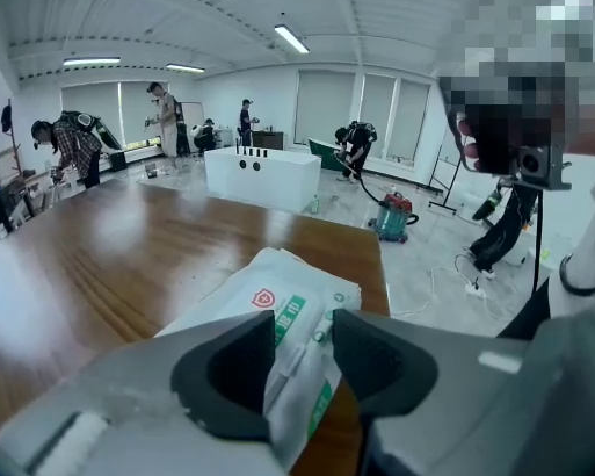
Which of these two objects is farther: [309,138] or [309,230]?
[309,138]

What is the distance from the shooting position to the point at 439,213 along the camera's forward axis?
2533mm

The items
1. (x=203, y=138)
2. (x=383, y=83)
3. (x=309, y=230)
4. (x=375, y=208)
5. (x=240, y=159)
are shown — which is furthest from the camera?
(x=203, y=138)

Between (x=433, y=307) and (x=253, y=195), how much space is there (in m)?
2.209

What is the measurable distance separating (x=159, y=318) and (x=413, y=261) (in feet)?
6.023

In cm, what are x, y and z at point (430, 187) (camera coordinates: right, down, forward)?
(338.9, -122.2, 368.7)

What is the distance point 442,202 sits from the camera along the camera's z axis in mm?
3004

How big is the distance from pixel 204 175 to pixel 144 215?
3.182 m

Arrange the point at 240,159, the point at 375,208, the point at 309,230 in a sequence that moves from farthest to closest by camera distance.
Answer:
the point at 375,208, the point at 240,159, the point at 309,230

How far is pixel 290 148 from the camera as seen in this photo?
181.41 inches

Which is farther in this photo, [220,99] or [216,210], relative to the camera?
[220,99]

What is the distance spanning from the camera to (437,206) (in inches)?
110.41

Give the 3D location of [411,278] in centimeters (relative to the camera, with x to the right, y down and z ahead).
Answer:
(95.2, 35.2, 132.0)

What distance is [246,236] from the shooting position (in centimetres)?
28.5

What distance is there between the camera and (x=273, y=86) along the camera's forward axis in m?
3.706

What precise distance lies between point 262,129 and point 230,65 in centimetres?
209.2

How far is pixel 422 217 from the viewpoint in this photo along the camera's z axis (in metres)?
2.321

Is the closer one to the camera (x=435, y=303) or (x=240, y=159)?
(x=435, y=303)

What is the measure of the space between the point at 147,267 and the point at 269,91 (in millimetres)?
5423

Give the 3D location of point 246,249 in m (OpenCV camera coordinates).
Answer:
(-0.077, 0.017, 0.261)

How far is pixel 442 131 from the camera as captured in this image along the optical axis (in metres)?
2.949

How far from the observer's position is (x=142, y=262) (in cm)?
20.8

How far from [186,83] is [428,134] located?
7.110 meters
